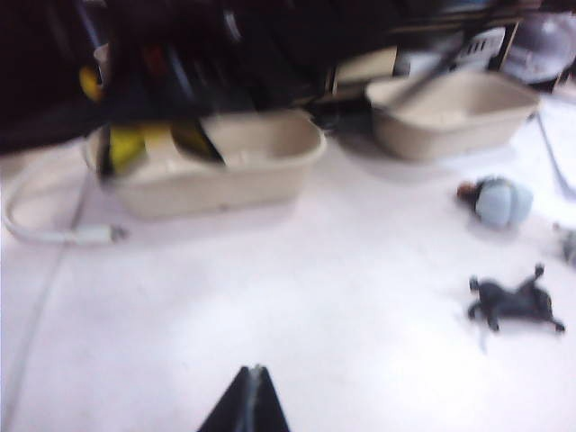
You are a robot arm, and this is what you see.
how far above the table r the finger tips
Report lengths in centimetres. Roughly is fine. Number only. 12
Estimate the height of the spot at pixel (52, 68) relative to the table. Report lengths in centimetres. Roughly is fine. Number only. 8
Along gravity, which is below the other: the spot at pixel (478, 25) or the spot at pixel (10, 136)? spot at pixel (10, 136)
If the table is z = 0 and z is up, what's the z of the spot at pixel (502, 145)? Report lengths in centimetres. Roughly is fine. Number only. 0
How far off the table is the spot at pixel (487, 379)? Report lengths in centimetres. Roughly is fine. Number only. 0
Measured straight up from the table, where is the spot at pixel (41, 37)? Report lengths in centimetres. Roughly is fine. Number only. 11
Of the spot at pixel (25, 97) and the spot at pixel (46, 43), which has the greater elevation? spot at pixel (46, 43)
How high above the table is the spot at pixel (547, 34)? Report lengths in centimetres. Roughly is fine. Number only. 9
